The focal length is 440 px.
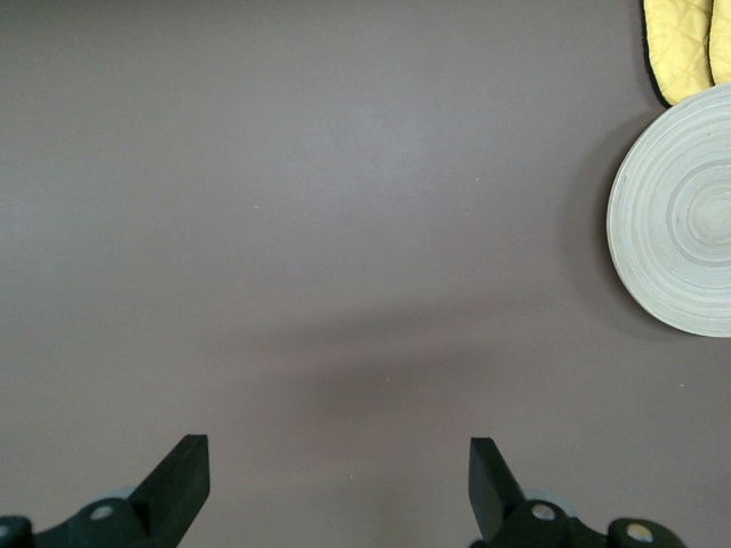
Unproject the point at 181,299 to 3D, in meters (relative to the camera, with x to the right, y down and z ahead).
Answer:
(-0.244, 0.027, 0.573)

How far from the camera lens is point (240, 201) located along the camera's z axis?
55.3 cm

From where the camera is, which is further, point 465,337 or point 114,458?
point 114,458

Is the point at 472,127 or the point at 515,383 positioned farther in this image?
the point at 515,383

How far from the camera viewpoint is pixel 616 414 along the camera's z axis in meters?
0.582

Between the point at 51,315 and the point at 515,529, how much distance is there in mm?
663

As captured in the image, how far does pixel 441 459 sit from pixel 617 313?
0.299 m

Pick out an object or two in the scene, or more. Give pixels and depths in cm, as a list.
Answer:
- round pale-wood plate (684, 224): 53.0 cm

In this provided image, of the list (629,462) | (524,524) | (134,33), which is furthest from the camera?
(629,462)

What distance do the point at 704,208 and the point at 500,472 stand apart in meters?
0.563

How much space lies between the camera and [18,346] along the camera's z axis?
589 millimetres

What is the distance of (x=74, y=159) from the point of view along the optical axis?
0.552m

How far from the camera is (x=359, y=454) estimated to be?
1.960 feet

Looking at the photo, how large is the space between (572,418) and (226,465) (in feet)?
1.548

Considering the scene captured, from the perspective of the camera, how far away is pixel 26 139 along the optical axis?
1.805 feet

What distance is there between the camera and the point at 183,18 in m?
0.525

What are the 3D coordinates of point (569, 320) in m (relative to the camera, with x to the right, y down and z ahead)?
(0.257, 0.053, 0.566)

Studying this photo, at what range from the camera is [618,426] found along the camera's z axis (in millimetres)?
584
